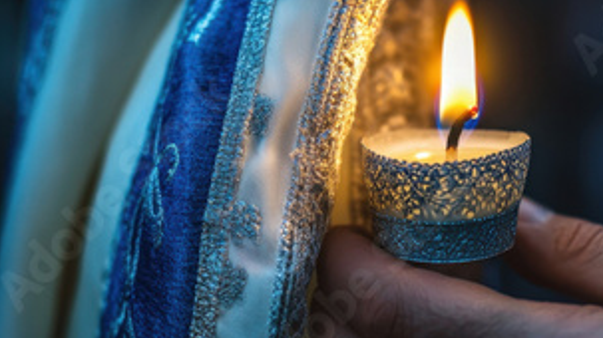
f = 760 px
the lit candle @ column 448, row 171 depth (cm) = 18.2
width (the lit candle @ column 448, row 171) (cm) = 4.0
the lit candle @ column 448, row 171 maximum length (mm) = 65
